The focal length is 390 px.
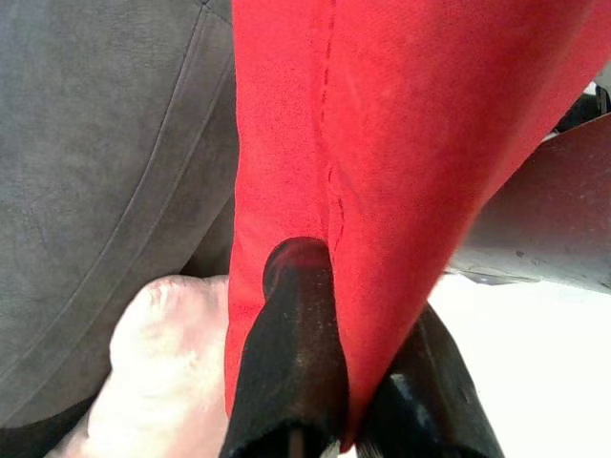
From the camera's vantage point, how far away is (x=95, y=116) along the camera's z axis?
1.161 feet

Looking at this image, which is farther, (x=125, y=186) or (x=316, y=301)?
(x=125, y=186)

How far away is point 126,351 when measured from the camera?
45.7 centimetres

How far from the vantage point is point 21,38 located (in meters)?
0.354

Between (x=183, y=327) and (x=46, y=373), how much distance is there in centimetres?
14.8

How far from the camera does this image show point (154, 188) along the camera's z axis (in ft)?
1.300

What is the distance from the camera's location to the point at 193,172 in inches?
16.53

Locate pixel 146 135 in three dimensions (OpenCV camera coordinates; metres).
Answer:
(-0.154, -0.088, 0.370)

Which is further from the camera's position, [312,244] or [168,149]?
[168,149]

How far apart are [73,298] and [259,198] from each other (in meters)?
0.373

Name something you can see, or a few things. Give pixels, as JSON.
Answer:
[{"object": "red pillow", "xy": [401, 125]}]

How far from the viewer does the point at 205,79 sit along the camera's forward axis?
376mm

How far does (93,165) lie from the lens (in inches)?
14.23

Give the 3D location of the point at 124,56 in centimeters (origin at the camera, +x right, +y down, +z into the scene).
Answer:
(-16.6, -15.5, 35.0)

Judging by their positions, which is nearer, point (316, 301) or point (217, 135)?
point (316, 301)

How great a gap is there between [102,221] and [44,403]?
9.16 inches

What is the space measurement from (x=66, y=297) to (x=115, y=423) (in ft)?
0.651

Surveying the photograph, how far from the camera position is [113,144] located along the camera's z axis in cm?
36.2
